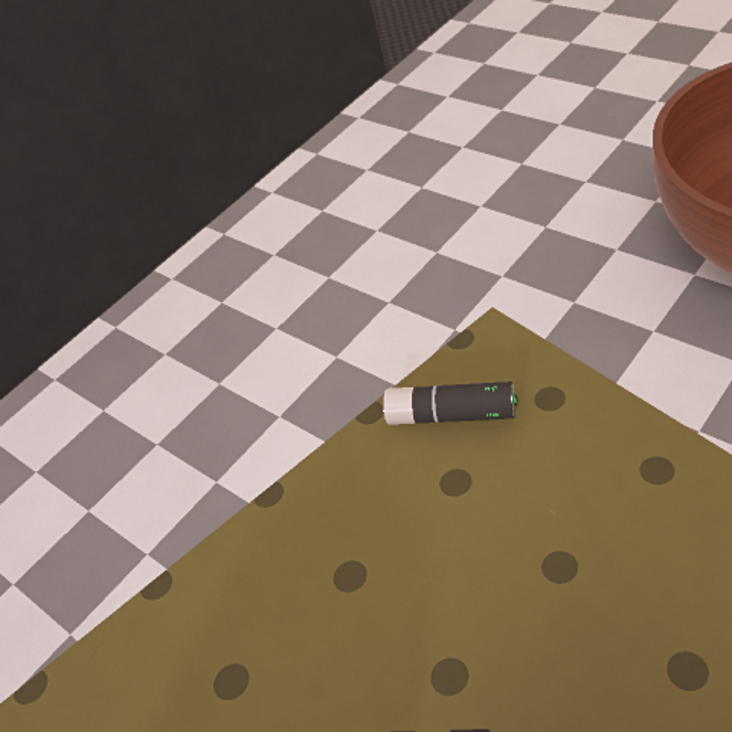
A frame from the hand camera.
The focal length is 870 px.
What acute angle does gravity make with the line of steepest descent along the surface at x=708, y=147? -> 28°
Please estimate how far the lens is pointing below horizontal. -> 46°
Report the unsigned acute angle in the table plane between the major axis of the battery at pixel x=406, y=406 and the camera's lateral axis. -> 7°
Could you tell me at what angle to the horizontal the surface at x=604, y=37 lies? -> 0°
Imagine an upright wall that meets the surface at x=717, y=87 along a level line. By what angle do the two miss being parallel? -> 3°
